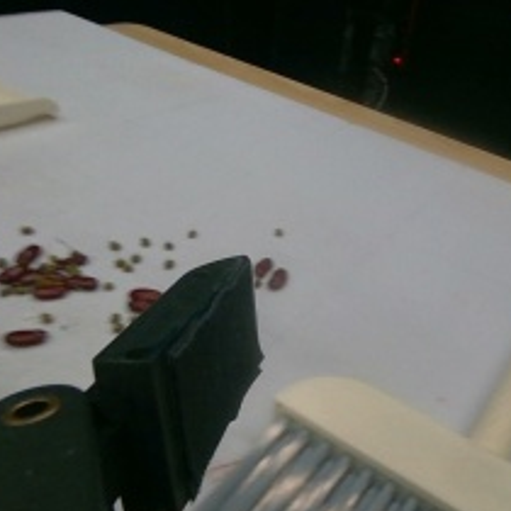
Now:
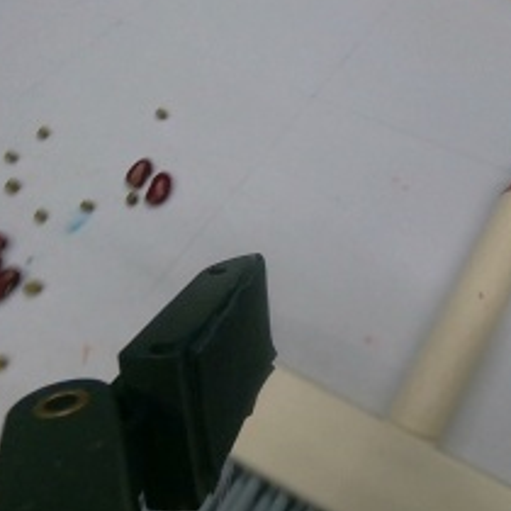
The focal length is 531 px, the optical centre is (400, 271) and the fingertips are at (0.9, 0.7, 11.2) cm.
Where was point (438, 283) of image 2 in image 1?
[494, 366]
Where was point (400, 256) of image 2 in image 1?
[463, 343]
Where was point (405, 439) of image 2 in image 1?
[486, 454]
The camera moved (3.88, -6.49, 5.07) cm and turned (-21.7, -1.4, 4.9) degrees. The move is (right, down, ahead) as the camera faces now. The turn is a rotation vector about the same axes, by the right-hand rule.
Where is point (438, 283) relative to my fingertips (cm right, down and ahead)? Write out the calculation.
In image 1: (494, 366)
Lens distortion: small
Corrected for the turn = (494, 366) rotated by (21.7, 1.4, -4.9) degrees = (507, 153)
Disparity in y = 153 − 283 = -130 px
Pixels from centre = 153 − 271 = -118 px
Depth = (focal length × move down − pixels from centre × move ahead) ÷ disparity = (531 × (-6.49) − (-118) × 5.07) ÷ (-130) = (-3446.19 − (-598.26)) ÷ (-130) = -2847.93 ÷ (-130) = 21.9 cm
Right of the camera = (x − centre x) × depth ÷ focal length = (438 − 400) × 21.9 ÷ 531 = 1.6 cm
Down from the camera = (y − centre y) × depth ÷ focal length = (283 − 271) × 21.9 ÷ 531 = 0.5 cm
From the fingertips = (right, down, depth) − fingertips = (1.6, 0.5, 21.9) − (0.9, 0.7, 11.2) = (0.7, -0.2, 10.7) cm
Is that point where the fingertips would close? no
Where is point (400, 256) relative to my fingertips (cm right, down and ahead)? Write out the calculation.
In image 1: (463, 343)
Lens distortion: small
Corrected for the turn = (463, 343) rotated by (21.7, 1.4, -4.9) degrees = (475, 132)
Disparity in y = 132 − 256 = -124 px
Pixels from centre = 132 − 271 = -139 px
Depth = (focal length × move down − pixels from centre × move ahead) ÷ disparity = (531 × (-6.49) − (-139) × 5.07) ÷ (-124) = (-3446.19 − (-704.73)) ÷ (-124) = -2741.46 ÷ (-124) = 22.1 cm
Right of the camera = (x − centre x) × depth ÷ focal length = (400 − 400) × 22.1 ÷ 531 = 0.0 cm
Down from the camera = (y − centre y) × depth ÷ focal length = (256 − 271) × 22.1 ÷ 531 = -0.6 cm
From the fingertips = (right, down, depth) − fingertips = (0.0, -0.6, 22.1) − (0.9, 0.7, 11.2) = (-0.9, -1.3, 10.9) cm
Is that point where the fingertips would close? no
